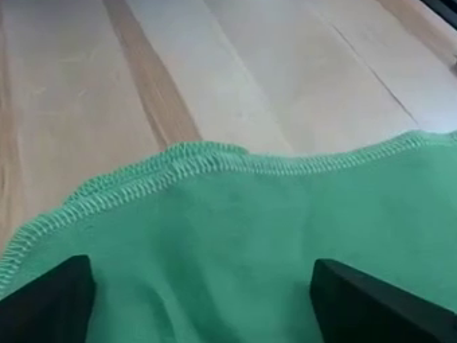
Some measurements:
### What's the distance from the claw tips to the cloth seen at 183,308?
0.9 centimetres

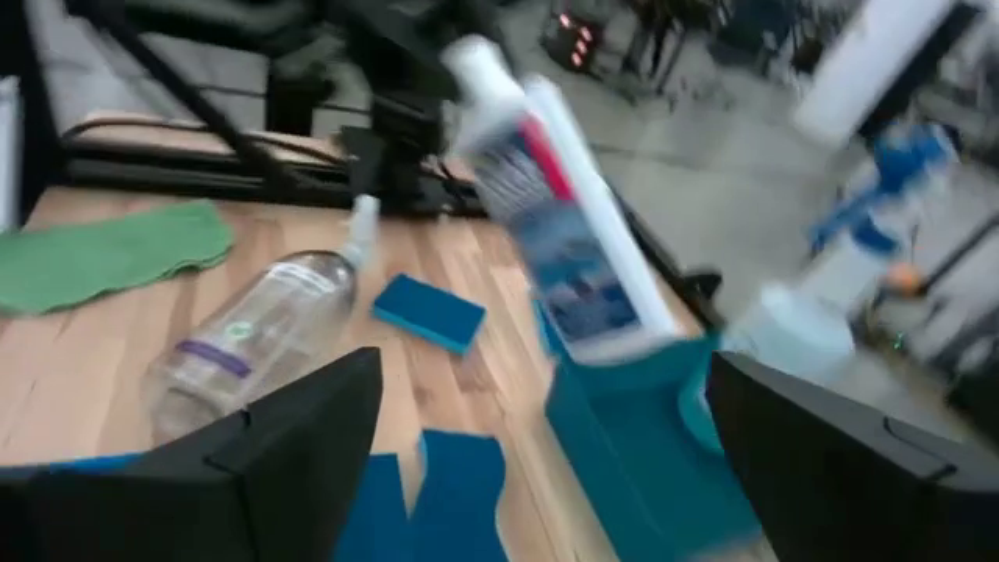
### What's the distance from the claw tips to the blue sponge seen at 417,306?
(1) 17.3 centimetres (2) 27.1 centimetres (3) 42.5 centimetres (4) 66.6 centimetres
(3) 42.5 centimetres

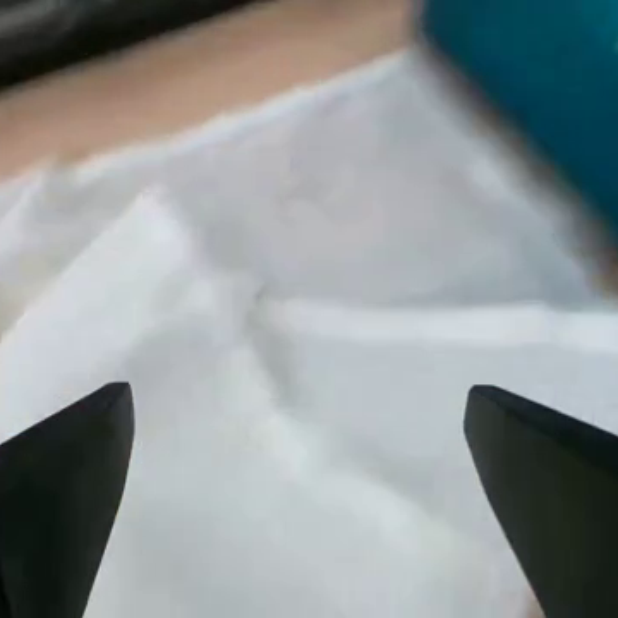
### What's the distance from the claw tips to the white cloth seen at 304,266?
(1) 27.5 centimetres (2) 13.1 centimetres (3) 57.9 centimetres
(2) 13.1 centimetres

